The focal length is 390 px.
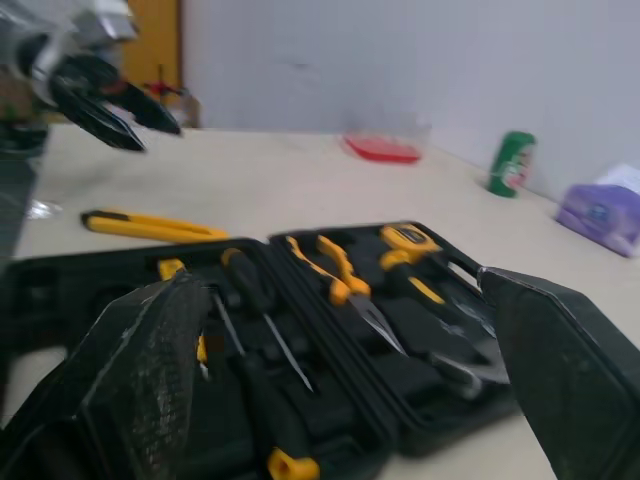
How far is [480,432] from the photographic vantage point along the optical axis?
0.763 feet

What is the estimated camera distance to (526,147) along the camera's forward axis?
0.67 m

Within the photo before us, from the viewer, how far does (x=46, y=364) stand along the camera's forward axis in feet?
0.75

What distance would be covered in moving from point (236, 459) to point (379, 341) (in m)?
0.12

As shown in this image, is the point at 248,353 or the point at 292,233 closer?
the point at 248,353

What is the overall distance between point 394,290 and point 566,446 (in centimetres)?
27.2

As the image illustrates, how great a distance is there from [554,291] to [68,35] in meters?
0.43

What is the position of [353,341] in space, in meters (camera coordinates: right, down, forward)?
(0.024, 0.066, 0.257)

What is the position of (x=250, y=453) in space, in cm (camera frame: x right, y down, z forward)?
(-3.3, 10.5, 19.2)

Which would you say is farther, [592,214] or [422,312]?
[592,214]

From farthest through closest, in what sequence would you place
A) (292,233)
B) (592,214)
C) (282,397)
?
1. (592,214)
2. (292,233)
3. (282,397)

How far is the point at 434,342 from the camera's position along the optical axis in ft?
0.91

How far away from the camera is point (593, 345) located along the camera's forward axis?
0.06m

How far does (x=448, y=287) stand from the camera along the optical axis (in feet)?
1.15

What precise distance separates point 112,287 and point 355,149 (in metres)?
0.58

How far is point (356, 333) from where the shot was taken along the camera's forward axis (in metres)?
0.27

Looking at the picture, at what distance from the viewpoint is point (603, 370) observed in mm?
58

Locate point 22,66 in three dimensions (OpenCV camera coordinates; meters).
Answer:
(-0.274, -0.163, 0.363)

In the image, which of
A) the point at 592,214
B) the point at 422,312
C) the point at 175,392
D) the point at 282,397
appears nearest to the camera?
the point at 175,392

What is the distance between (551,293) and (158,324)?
0.07m

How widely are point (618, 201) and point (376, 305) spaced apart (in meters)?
0.47

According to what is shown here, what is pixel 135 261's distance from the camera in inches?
12.23

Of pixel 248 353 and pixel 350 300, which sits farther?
pixel 350 300
